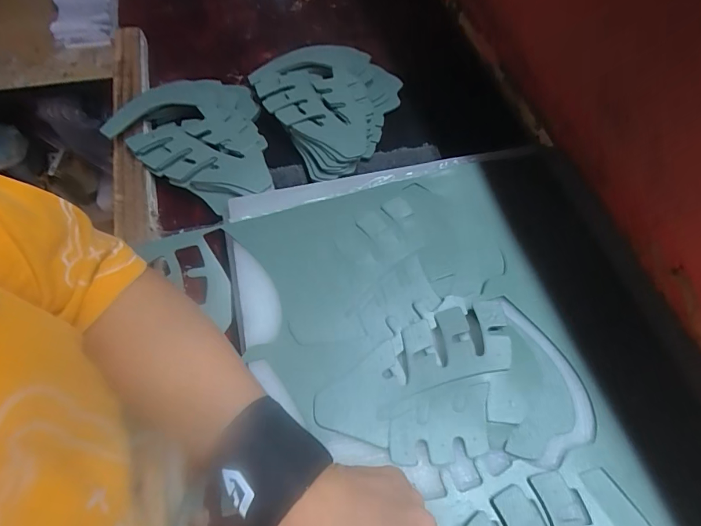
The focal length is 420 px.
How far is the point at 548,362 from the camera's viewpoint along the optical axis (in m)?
0.317

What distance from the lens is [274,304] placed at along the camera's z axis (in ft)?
1.121

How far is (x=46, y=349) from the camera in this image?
20.9 centimetres

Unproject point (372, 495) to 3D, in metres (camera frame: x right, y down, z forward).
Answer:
(0.012, 0.128, 0.228)

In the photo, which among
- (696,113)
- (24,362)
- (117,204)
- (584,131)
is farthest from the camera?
(117,204)

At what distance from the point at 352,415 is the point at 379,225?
0.537 feet

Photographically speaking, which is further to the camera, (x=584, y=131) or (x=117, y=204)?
(x=117, y=204)

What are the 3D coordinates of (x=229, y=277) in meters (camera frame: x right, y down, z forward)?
(-0.108, 0.013, 0.372)

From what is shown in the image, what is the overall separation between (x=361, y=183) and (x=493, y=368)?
8.01 inches

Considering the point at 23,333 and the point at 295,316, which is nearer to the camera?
the point at 23,333

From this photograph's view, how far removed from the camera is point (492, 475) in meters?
0.280

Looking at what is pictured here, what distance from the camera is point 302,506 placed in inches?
8.39

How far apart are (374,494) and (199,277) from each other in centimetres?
23.5

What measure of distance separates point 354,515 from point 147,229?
31.7cm

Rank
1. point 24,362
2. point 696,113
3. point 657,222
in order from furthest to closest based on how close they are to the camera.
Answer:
point 657,222 > point 696,113 > point 24,362

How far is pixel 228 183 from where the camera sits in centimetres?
42.1

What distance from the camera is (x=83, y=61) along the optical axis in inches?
35.29

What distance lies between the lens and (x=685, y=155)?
247 millimetres

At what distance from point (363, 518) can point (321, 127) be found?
0.358 metres

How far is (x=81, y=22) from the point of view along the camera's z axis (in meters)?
0.914

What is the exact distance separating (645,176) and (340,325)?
0.236 meters

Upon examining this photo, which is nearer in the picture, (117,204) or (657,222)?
(657,222)

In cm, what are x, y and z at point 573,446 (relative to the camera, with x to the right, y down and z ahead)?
(15.6, 12.9, 29.1)
